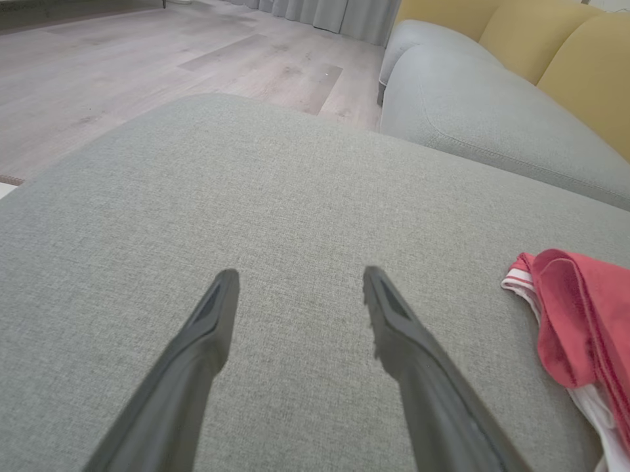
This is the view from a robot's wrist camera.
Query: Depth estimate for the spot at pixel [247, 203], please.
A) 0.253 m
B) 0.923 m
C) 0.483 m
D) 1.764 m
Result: A)
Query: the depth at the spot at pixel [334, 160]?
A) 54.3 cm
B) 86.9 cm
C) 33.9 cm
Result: C)
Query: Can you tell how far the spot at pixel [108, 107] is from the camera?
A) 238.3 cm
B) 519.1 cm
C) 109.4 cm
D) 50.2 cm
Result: C)
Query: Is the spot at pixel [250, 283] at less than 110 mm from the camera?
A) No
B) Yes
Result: A)
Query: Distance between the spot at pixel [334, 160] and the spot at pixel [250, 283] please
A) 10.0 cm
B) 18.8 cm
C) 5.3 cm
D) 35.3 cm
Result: B)
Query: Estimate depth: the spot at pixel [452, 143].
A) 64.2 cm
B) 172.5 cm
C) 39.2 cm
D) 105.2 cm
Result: A)
